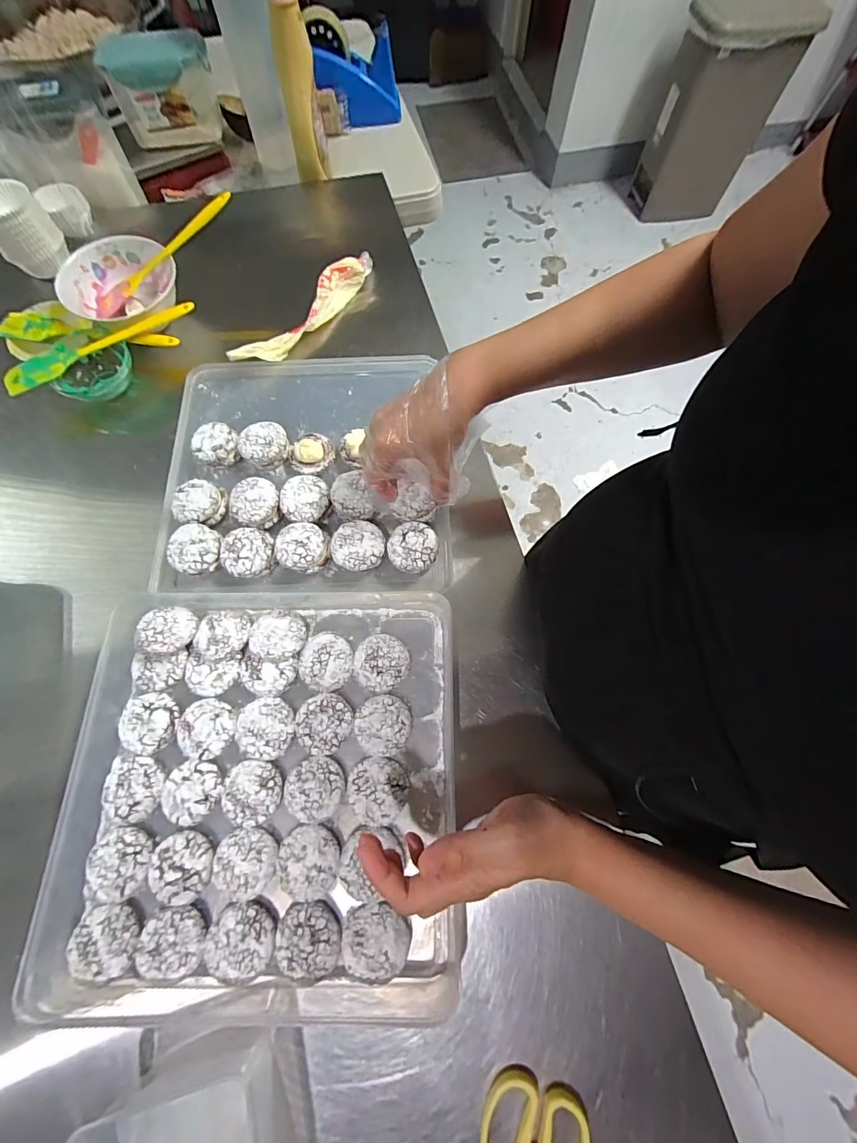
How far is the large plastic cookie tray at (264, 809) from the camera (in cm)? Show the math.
Endpoints: (31, 915), (464, 913)
Actual size ≈ 35.8 cm
Size in pixels = sqrt((464 - 31)^2 + (915 - 913)^2) = 433 px
Focal length ≈ 430 px
Depth = focal length * actual size / size in pixels = 430 * 35.8 / 433 = 35.6 cm
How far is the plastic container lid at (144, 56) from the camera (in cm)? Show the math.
Endpoints: (95, 63), (207, 54)
Actual size ≈ 16.0 cm
Size in pixels = sqrt((207 - 95)^2 + (63 - 54)^2) = 112 px
Depth = focal length * actual size / size in pixels = 430 * 16.0 / 112 = 61.4 cm
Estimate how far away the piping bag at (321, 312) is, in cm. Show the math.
Endpoints: (240, 361), (367, 252)
Actual size ≈ 20.5 cm
Size in pixels = sqrt((367 - 240)^2 + (361 - 252)^2) = 167 px
Depth = focal length * actual size / size in pixels = 430 * 20.5 / 167 = 52.8 cm
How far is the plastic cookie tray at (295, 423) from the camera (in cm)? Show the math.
Endpoints: (162, 518), (449, 518)
Actual size ≈ 30.6 cm
Size in pixels = 449 - 162 = 287 px
Depth = focal length * actual size / size in pixels = 430 * 30.6 / 287 = 45.8 cm
